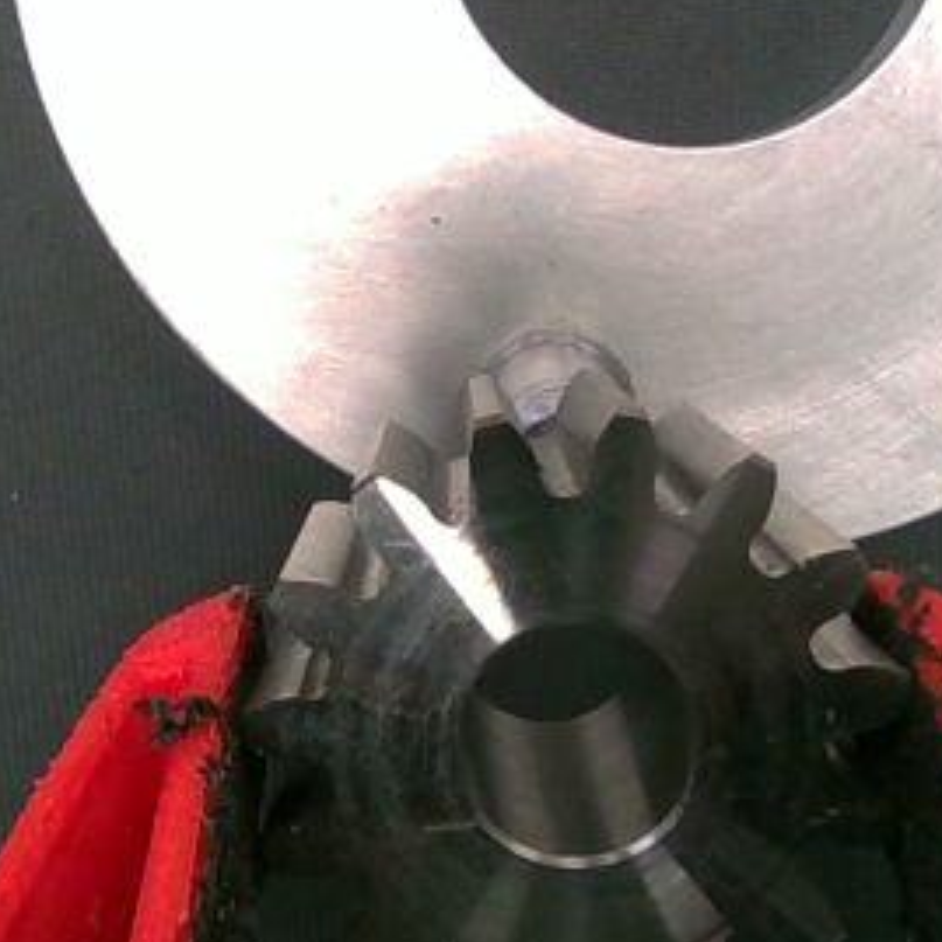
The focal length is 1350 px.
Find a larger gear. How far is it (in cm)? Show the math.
Position in the image: (474, 635)
Edges: (385, 444), (750, 924)
Apparent size = √((750 − 385)² + (924 − 444)²) = 603 px
Real size ≈ 3.8 cm
Depth = focal length × real size / apparent size = 1350 × 3.8 / 603 = 8.5 cm
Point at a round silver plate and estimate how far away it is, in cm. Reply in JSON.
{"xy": [915, 285], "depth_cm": 14.1}
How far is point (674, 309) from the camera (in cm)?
14.2
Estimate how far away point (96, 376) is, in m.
0.150
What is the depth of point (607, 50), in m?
0.144
